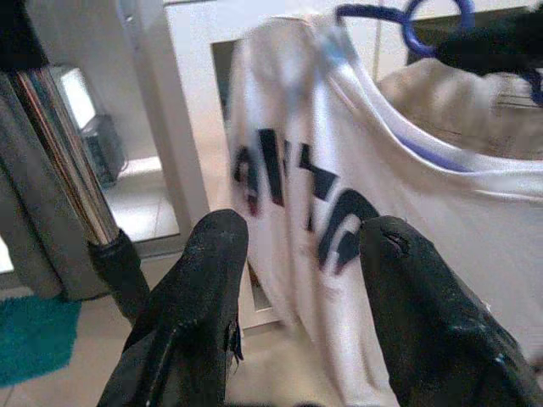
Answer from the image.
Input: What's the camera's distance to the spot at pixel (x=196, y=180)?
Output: Its depth is about 724 mm.
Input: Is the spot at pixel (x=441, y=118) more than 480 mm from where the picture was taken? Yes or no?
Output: no
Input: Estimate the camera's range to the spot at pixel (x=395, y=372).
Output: Its depth is about 77 mm.
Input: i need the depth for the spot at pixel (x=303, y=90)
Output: 298 mm.
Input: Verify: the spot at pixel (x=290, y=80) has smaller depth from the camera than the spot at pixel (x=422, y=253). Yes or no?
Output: no
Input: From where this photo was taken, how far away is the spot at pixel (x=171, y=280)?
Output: Its depth is about 67 mm.
